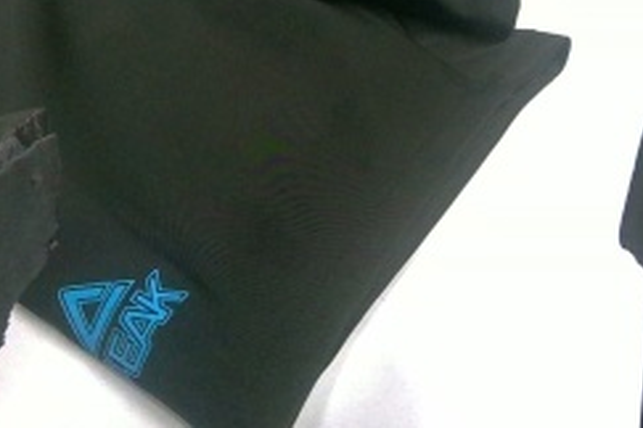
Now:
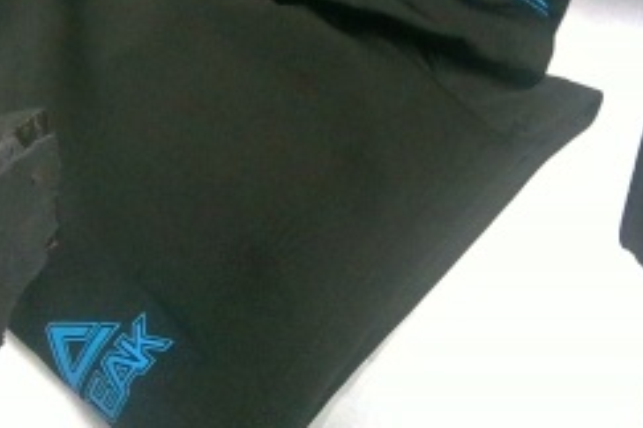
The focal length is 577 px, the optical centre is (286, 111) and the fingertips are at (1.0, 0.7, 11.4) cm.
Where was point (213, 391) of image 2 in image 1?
[233, 336]
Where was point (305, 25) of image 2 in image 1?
out of view
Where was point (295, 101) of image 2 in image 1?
[279, 67]
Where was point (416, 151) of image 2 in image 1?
[402, 105]
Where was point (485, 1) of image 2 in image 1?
out of view
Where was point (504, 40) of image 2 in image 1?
out of view
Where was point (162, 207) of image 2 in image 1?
[161, 172]
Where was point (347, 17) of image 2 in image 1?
out of view
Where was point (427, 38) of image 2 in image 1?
[400, 1]
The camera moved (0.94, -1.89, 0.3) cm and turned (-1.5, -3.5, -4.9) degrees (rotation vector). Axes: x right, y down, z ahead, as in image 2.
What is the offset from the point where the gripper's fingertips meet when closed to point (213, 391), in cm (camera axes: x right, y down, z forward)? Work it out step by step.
In image 1: (233, 336)
Lens distortion: small
With the camera's turn undone = (233, 336) rotated by (1.5, 3.5, 4.9) degrees = (251, 314)
Disparity in y = 314 − 391 = -77 px
Pixels from centre = 314 − 111 = 203 px
Depth = (focal length × move down − pixels from centre × move ahead) ÷ disparity = (577 × (-1.89) − 203 × 0.3) ÷ (-77) = (-1090.53 − 60.9) ÷ (-77) = -1151.43 ÷ (-77) = 15.0 cm
Right of the camera = (x − centre x) × depth ÷ focal length = (213 − 286) × 15.0 ÷ 577 = -1.9 cm
Down from the camera = (y − centre y) × depth ÷ focal length = (391 − 111) × 15.0 ÷ 577 = 7.3 cm
From the fingertips = (right, down, depth) − fingertips = (-1.9, 7.3, 15.0) − (1.0, 0.7, 11.4) = (-2.9, 6.6, 3.6) cm
Is that point where the fingertips would close? no
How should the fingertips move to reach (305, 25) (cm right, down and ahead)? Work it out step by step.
In image 1: out of view, so can't triangulate
Estimated depth ≈ 24.3 cm
Right of the camera = (x − centre x) × depth ÷ focal length = (305 − 286) × 24.3 ÷ 577 = 0.8 cm
Down from the camera = (y − centre y) × depth ÷ focal length = (25 − 111) × 24.3 ÷ 577 = -3.6 cm
From the fingertips = (right, down, depth) − fingertips = (0.8, -3.6, 24.3) − (1.0, 0.7, 11.4) = (-0.2, -4.3, 12.9) cm
Is that point where the fingertips would close? no
